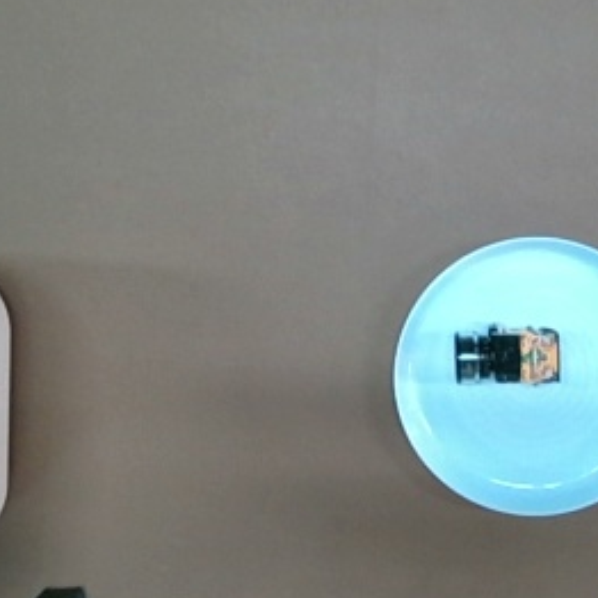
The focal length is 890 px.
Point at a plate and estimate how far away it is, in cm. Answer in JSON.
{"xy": [523, 446], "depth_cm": 59.5}
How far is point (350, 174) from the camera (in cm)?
59.0
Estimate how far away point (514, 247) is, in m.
0.575
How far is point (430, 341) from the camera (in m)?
0.587
